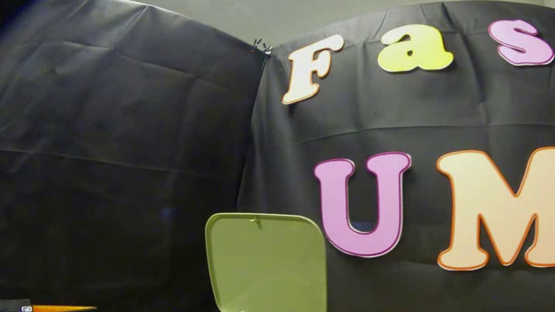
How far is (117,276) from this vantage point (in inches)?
21.56

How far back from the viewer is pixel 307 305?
258 mm

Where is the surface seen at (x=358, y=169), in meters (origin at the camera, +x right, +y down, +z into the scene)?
(0.218, 0.038, 0.650)

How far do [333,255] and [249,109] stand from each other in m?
0.742

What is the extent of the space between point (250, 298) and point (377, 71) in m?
0.752

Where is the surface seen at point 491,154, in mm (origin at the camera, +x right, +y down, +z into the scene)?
(462, -35, 404)

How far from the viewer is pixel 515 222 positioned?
320 millimetres

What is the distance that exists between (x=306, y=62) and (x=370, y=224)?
740 millimetres

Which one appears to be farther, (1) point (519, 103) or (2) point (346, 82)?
(2) point (346, 82)

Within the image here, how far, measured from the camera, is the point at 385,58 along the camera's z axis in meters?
0.691

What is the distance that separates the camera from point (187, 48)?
875 millimetres

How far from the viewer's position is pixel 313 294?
0.845 feet

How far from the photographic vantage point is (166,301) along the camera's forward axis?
62.5 centimetres

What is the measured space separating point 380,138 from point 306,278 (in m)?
0.491

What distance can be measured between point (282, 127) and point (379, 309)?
2.491 ft

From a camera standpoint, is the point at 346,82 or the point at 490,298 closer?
the point at 490,298

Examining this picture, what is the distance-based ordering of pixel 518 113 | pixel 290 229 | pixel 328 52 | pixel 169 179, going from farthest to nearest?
pixel 328 52
pixel 169 179
pixel 518 113
pixel 290 229

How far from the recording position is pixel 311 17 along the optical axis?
107.4cm

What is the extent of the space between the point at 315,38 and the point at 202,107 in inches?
22.06

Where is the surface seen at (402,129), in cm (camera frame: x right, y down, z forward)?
(31.7, -9.0, 59.1)

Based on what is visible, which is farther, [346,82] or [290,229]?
[346,82]

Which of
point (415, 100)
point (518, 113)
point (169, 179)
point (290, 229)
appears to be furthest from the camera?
point (169, 179)

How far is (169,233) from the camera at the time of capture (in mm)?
713
